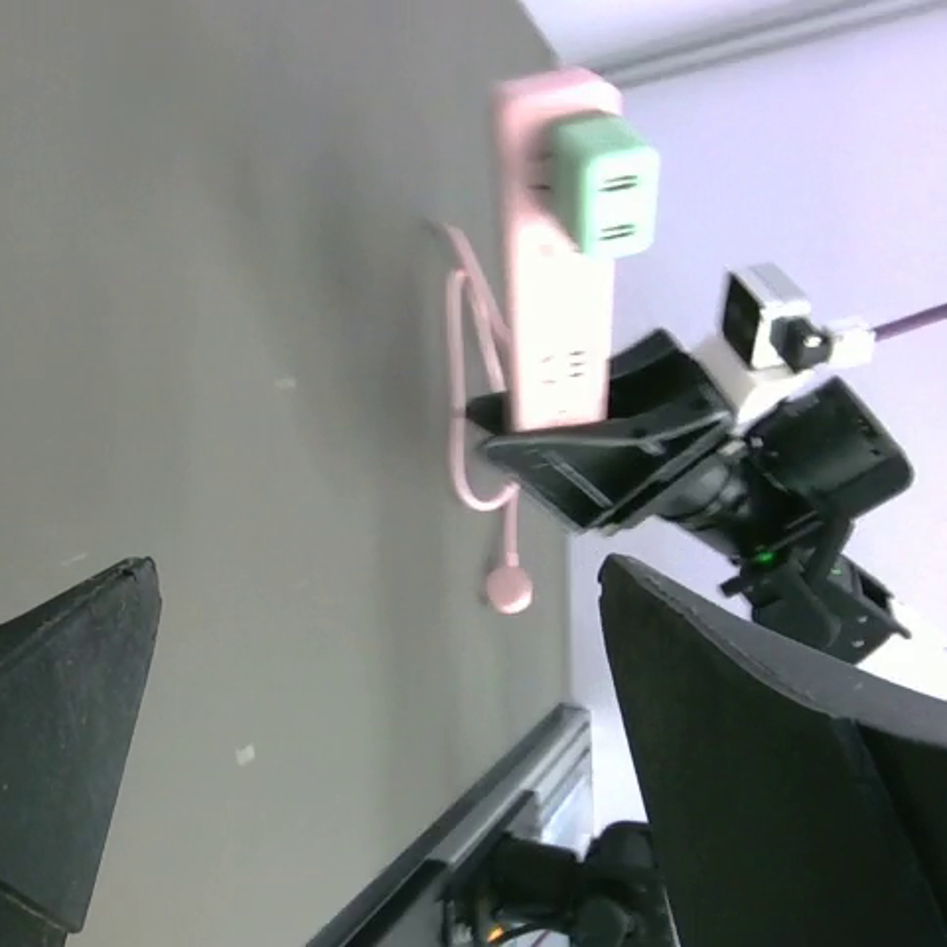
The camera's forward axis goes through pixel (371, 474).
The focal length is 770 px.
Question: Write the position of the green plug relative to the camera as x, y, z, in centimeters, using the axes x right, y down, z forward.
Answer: (8.1, -10.5, 26.5)

